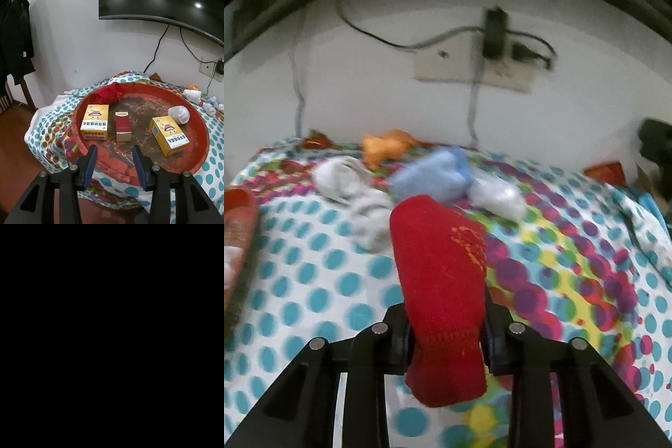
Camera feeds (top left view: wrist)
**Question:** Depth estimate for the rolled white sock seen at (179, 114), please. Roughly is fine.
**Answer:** The rolled white sock seen at (179, 114) sits about 22 cm away.

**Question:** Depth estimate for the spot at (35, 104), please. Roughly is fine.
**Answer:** The spot at (35, 104) sits about 117 cm away.

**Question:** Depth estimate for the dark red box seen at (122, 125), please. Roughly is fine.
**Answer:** The dark red box seen at (122, 125) sits about 20 cm away.

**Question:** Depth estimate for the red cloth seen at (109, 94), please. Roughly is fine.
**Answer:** The red cloth seen at (109, 94) sits about 26 cm away.

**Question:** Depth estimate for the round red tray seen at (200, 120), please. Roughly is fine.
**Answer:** The round red tray seen at (200, 120) sits about 20 cm away.

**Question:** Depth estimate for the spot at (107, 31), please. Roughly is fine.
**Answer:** The spot at (107, 31) sits about 44 cm away.

